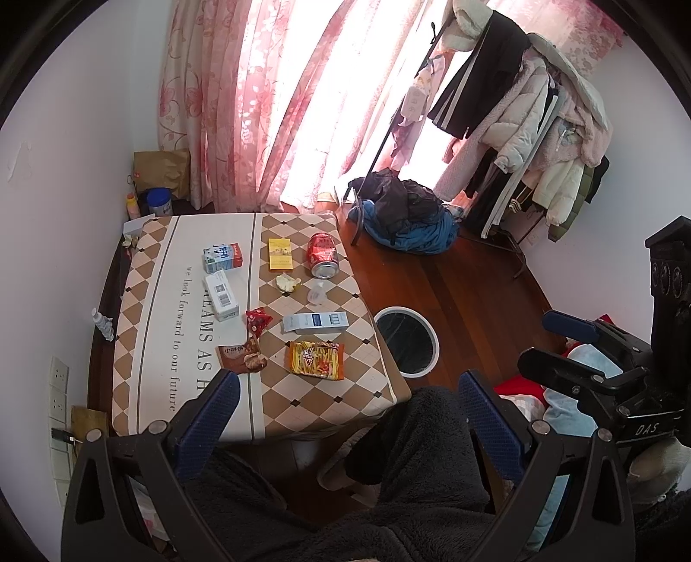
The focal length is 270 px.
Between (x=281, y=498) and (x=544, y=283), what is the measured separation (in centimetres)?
217.7

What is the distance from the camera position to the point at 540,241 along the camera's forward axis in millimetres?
1664

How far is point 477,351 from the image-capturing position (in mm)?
1220

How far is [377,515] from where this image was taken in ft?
0.956

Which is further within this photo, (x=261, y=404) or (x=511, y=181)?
(x=511, y=181)

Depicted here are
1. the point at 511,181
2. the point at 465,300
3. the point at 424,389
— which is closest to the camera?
the point at 424,389

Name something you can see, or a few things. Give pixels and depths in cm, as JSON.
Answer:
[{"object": "low table", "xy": [302, 402], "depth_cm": 45.0}]

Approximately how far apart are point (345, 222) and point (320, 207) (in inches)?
7.26

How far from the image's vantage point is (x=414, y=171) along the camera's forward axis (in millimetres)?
1444

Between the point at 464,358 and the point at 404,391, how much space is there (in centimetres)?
78.7

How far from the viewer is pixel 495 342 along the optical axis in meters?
1.298

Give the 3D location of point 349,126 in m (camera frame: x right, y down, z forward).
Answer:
(0.008, -0.801, 1.094)

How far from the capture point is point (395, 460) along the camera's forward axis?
1.423ft

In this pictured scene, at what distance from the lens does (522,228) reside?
1766 mm

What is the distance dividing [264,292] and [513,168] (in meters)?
1.100

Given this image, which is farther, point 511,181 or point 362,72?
point 511,181

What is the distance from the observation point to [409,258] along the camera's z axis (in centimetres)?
145.8

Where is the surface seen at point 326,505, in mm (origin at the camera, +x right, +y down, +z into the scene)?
(-70, 700, 665)
